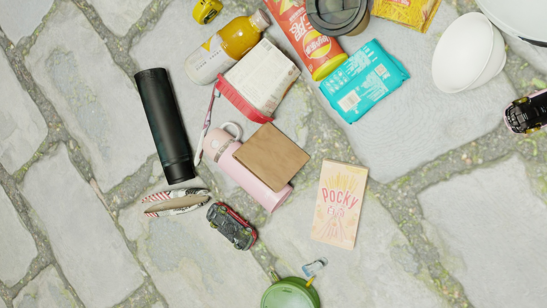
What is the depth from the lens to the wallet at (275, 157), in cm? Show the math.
Opposite edges: (249, 137), (294, 176)
Physical size parallel to the image plane: about 11.1 cm
Size in the image = sqrt((294 - 249)^2 + (176 - 137)^2) = 60 px
Focal length: about 390 px
Depth = focal length * physical size / size in the image = 390 * 11.1 / 60 = 72.2 cm
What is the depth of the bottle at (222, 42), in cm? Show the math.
Opposite edges: (189, 79), (265, 13)
Physical size parallel to the image plane: about 19.3 cm
Size in the image = sqrt((265 - 189)^2 + (79 - 13)^2) = 101 px
Depth = focal length * physical size / size in the image = 390 * 19.3 / 101 = 74.5 cm
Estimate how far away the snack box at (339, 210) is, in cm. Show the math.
Opposite edges: (346, 162), (331, 244)
Physical size parallel to the image plane: about 15.4 cm
Size in the image = sqrt((346 - 331)^2 + (244 - 162)^2) = 83 px
Depth = focal length * physical size / size in the image = 390 * 15.4 / 83 = 72.4 cm
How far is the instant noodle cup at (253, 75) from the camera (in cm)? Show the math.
Opposite edges: (285, 55), (235, 107)
Physical size parallel to the image plane: about 13.2 cm
Size in the image = sqrt((285 - 235)^2 + (107 - 55)^2) = 72 px
Depth = focal length * physical size / size in the image = 390 * 13.2 / 72 = 71.5 cm
